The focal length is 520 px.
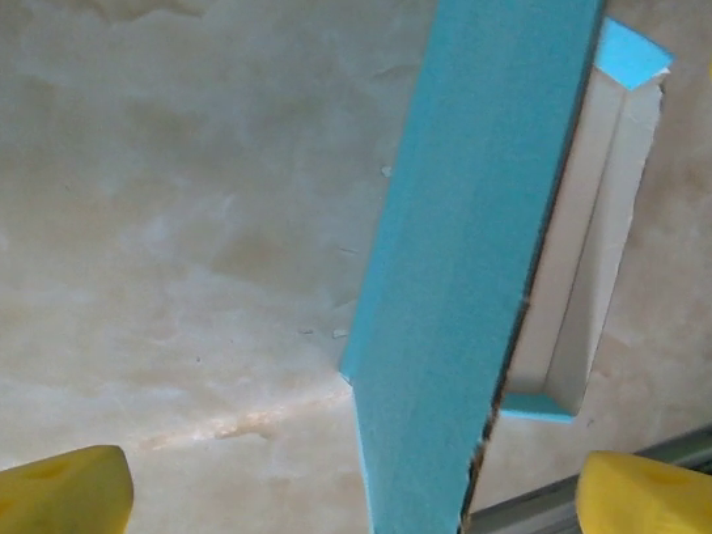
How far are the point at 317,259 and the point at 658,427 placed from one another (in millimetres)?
270

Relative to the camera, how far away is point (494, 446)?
291mm

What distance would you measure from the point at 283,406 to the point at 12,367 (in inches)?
4.44

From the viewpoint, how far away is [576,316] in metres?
0.30

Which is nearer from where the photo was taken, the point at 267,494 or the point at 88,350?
the point at 88,350

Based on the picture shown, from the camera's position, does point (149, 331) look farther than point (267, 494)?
No

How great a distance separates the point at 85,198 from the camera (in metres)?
0.20

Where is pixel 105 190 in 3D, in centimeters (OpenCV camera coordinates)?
(-10.0, -3.0, 20.4)

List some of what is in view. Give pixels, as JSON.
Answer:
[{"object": "box", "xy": [463, 231]}]

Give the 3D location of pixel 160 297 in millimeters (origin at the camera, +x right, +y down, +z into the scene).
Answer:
(-83, 13, 216)

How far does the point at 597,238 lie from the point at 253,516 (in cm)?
24.4

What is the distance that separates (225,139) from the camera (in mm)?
220

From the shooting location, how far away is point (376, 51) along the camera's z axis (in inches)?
9.51

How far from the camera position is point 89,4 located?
196 mm

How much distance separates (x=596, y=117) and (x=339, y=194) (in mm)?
161

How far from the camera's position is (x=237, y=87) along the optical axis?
21.9 cm

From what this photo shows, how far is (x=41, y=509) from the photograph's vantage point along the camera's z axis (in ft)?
0.22

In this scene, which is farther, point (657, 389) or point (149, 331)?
point (657, 389)
